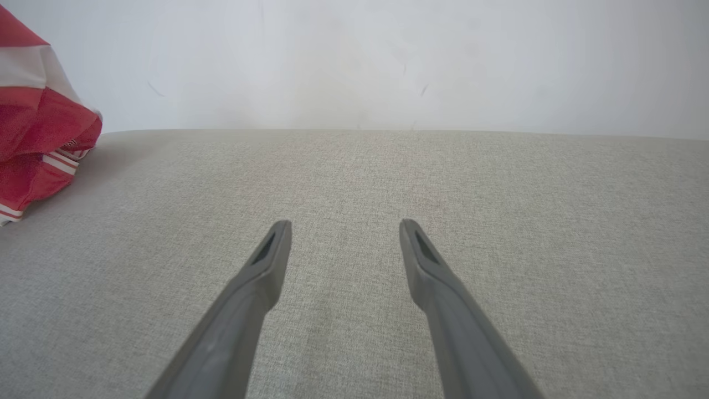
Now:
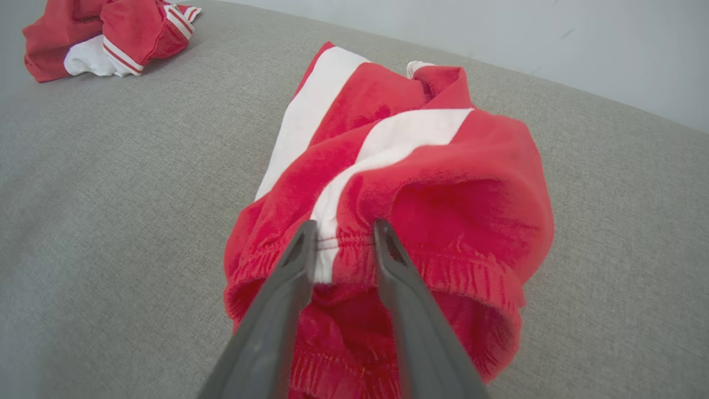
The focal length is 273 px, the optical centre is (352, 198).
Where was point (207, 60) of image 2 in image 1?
[90, 190]
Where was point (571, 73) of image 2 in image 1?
[441, 119]
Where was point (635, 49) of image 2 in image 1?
[478, 87]
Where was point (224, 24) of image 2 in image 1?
[114, 152]
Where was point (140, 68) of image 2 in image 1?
[19, 214]
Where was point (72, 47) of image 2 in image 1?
out of view
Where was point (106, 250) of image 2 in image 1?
out of view
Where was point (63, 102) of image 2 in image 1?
out of view
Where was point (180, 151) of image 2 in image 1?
[49, 288]
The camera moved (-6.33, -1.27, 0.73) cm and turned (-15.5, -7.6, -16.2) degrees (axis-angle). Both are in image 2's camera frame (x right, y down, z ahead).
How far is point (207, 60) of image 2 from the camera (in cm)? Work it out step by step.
Same point in image 1: (90, 190)
Lens distortion: too large to triangulate
Depth by eye ≈ 28.5 cm
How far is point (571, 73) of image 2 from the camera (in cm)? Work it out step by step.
Same point in image 1: (441, 119)
Lens distortion: too large to triangulate
Depth by eye ≈ 38.1 cm
